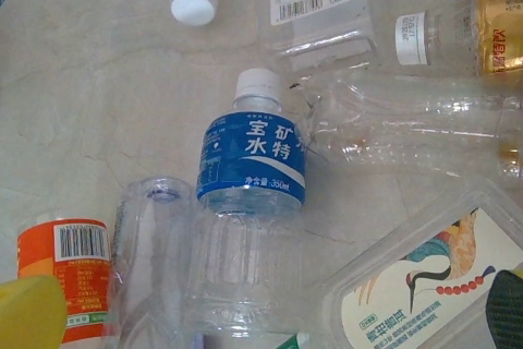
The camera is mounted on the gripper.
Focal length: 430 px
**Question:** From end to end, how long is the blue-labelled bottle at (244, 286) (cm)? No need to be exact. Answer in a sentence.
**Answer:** End to end, the blue-labelled bottle at (244, 286) spans about 16 cm.

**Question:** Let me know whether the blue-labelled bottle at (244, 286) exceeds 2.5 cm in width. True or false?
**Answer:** true

